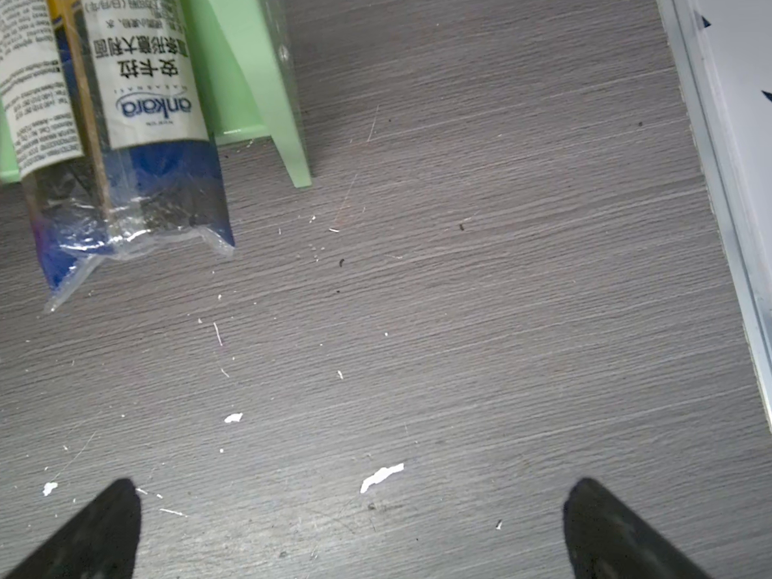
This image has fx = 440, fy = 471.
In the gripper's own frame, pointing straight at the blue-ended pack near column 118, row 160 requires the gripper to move up.
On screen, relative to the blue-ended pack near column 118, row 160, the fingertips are lower.
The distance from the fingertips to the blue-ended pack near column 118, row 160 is 14.7 centimetres.
